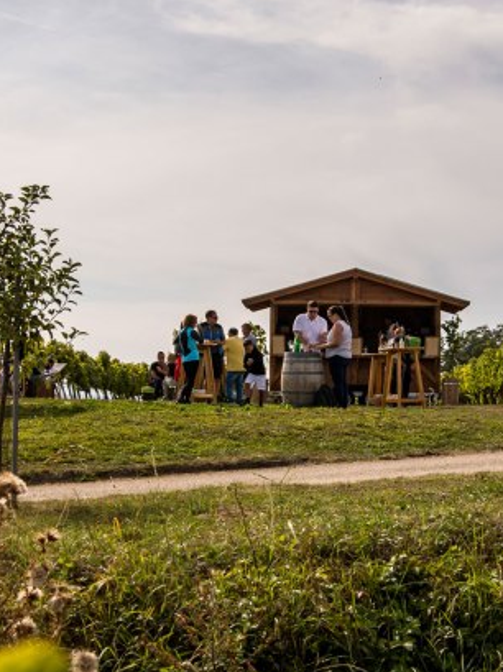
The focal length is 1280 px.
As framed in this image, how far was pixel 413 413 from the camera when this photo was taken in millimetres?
17981

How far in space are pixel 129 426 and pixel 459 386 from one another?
1513 cm

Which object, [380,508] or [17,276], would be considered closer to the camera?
[380,508]

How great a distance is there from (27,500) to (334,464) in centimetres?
432

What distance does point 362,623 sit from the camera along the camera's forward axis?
5.44m

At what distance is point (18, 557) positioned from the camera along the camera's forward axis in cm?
587

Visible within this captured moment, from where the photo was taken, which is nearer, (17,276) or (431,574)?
(431,574)

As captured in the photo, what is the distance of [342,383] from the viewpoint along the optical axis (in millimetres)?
20232

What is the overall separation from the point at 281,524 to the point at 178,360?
2136 centimetres

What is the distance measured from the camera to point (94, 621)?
5302mm

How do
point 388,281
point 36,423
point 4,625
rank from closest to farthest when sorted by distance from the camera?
point 4,625, point 36,423, point 388,281

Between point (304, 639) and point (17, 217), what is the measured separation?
20.1 feet

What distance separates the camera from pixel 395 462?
13610 mm

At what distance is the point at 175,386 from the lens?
31.6 meters

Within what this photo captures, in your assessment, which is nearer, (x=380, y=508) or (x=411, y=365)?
(x=380, y=508)

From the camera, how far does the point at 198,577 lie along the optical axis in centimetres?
578

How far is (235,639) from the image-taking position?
5.15m

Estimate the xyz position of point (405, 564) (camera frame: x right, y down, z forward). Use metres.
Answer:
(0.73, 1.08, 5.98)

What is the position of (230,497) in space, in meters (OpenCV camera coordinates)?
(-0.14, 1.08, 8.51)

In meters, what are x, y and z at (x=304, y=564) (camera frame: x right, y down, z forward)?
(0.25, 1.07, 5.93)

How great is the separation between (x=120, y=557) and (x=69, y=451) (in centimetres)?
741

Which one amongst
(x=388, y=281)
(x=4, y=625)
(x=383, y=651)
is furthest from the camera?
(x=388, y=281)

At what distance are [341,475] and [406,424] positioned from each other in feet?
14.8
